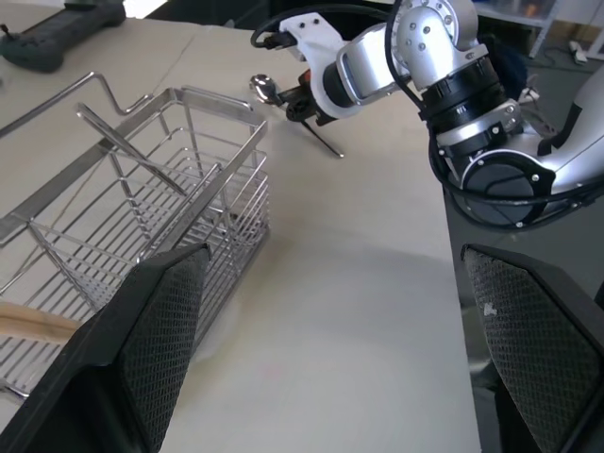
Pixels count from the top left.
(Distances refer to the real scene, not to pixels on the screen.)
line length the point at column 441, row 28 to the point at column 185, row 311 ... 28.5 centimeters.
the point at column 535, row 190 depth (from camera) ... 27.4 centimeters.
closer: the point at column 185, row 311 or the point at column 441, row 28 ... The point at column 185, row 311.
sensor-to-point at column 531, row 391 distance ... 7.4 centimeters.
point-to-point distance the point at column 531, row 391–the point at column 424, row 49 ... 27.4 centimeters.
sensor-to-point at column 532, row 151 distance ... 27.0 centimeters.
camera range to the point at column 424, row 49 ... 28.3 centimeters.
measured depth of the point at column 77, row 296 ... 27.7 centimeters.
